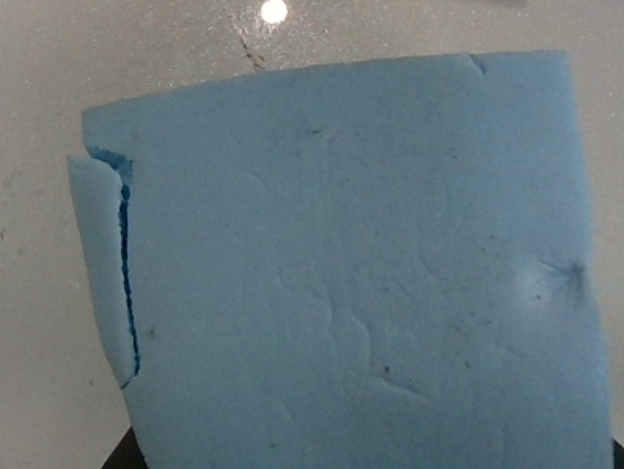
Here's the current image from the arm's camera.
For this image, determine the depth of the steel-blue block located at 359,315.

In camera coordinates, the steel-blue block located at 359,315 has a depth of 2.6 inches.

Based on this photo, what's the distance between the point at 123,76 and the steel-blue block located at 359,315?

Measured point to point, the point at 123,76 and the steel-blue block located at 359,315 are 4.9 inches apart.

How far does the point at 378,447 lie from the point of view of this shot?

The distance between the lens and the point at 378,447 is 2.6 inches.

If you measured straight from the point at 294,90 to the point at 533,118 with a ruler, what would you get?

Taking depth into account, the point at 294,90 and the point at 533,118 are 1.0 inches apart.

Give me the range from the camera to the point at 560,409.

The estimated depth of the point at 560,409 from the camera is 2.6 inches.

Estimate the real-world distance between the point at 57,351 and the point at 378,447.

The distance of the point at 57,351 from the point at 378,447 is about 4.7 inches.

